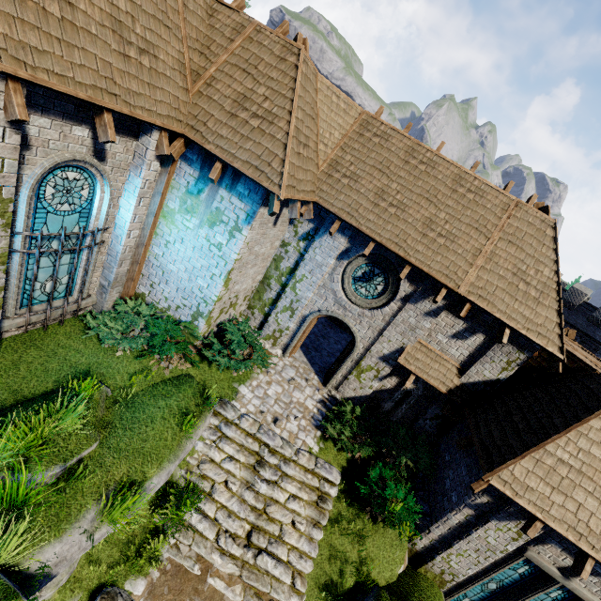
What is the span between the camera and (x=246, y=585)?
295 inches

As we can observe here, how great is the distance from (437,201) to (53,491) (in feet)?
39.3

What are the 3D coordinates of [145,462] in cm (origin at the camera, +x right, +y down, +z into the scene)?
(-348, 363, 674)

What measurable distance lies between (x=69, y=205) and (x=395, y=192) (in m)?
8.98

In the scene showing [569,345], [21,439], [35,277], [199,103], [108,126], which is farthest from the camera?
[569,345]

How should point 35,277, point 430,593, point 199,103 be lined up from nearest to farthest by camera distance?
point 35,277 < point 199,103 < point 430,593

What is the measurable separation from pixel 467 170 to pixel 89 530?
44.3 ft

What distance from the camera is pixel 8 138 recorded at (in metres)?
4.72

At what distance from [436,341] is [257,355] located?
6164mm

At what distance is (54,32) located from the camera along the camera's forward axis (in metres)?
4.69

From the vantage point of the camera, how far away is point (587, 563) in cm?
709

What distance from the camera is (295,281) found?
440 inches

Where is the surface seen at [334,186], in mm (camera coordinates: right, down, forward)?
(1128, -3755, 9891)

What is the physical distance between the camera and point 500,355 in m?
9.58

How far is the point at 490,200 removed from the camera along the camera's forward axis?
9773mm

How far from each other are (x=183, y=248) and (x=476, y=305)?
9017mm

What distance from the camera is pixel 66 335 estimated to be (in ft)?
26.7

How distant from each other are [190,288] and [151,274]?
148cm

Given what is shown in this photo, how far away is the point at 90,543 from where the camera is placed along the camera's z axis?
5.62 m

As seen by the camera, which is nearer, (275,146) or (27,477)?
(27,477)

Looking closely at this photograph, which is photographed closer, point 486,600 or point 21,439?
point 21,439

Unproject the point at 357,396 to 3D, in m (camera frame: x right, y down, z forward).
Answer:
(2.20, 3.73, 11.65)

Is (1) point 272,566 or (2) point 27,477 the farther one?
(1) point 272,566
